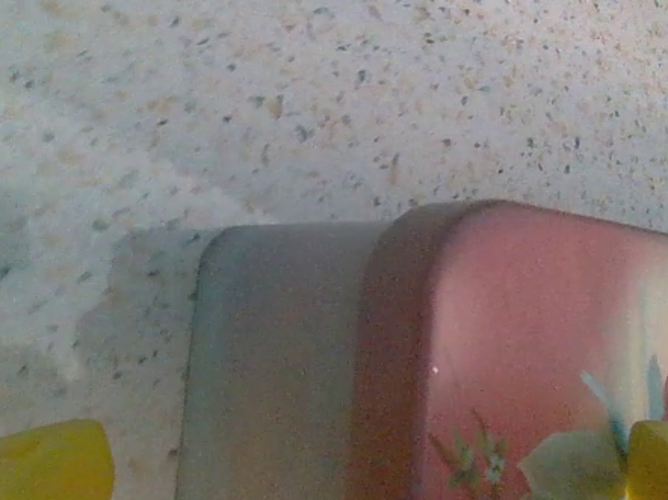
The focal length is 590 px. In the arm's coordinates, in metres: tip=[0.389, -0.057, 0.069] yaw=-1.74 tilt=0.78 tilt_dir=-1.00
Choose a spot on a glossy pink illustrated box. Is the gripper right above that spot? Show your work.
Glossy pink illustrated box: at (395, 375)
Where the gripper would land: (361, 453)
Error right in the picture ~ -0.008 m (measured parallel to the ground, though from here the point appears right of the landing spot)
Error up in the picture ~ 0.016 m
Picture right, in the arm's axes = (cos(yaw), sin(yaw)) = (cos(-1.74), sin(-1.74)) = (-0.168, -0.986)
Picture up, in the arm's axes = (-sin(yaw), cos(yaw)) = (0.986, -0.168)
Move = error right * picture right + error up * picture up = -0.008 * (-0.168, -0.986) + 0.016 * (0.986, -0.168) = (0.017, 0.005) m
Goal = tip + move = (0.389, -0.057) + (0.017, 0.005) = (0.406, -0.052) m
Distance to move = sqrt(0.017**2 + 0.005**2) = 0.018 m
Lined up (within 0.02 m)? 0.018 < 0.02, so yes
